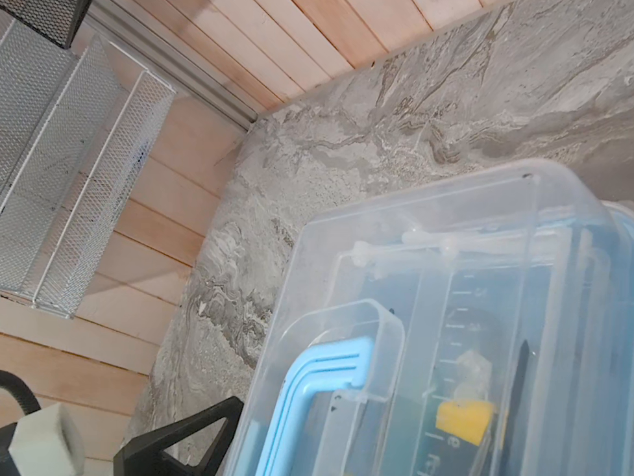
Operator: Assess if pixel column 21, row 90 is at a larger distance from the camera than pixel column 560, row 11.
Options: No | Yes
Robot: Yes
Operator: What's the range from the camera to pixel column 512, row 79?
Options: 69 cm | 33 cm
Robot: 33 cm
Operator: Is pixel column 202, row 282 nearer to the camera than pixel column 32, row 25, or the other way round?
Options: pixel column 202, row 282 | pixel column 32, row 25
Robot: pixel column 32, row 25
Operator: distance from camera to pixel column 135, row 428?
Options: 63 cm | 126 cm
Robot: 63 cm
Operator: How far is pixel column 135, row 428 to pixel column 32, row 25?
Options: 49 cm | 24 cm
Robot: 49 cm
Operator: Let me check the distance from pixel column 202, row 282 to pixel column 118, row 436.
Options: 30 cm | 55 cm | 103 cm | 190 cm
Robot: 30 cm
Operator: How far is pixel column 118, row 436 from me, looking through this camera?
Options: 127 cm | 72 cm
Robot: 72 cm
